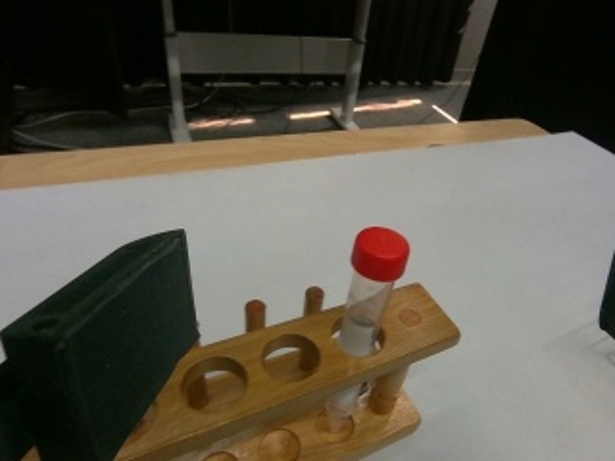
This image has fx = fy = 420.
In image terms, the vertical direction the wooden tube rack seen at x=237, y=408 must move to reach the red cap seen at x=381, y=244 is up.
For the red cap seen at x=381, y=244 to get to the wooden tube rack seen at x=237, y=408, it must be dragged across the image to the left.
